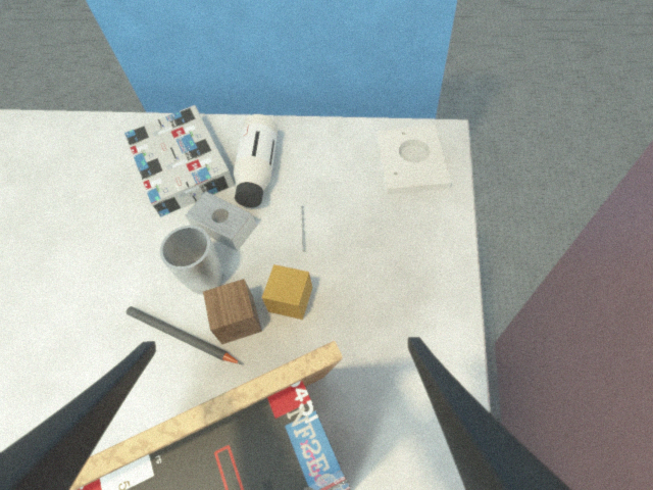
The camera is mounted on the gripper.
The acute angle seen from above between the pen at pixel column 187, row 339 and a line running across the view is 25 degrees.
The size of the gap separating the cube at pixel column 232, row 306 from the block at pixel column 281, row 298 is 1.1 centimetres.
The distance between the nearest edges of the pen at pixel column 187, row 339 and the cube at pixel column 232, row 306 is 0.5 centimetres.
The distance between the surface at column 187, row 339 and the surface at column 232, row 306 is 6.1 centimetres.
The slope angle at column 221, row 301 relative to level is 0 degrees.
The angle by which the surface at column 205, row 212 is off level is 0 degrees.
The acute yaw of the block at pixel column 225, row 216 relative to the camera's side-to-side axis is 31 degrees.
